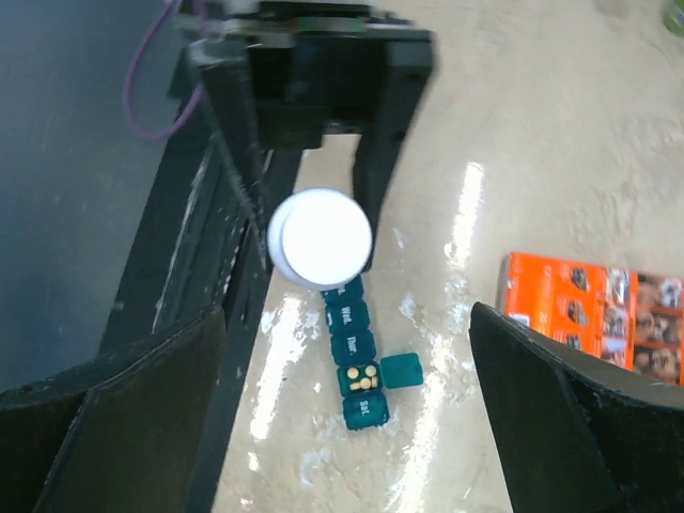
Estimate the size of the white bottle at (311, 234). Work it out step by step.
True size ≈ 4.8 cm
Opposite edges: (274, 216), (366, 261)
Size in the image = √((366 − 274)² + (261 − 216)²) = 102 px
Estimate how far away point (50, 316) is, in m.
0.425
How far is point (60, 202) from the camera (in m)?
0.449
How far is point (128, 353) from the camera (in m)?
0.098
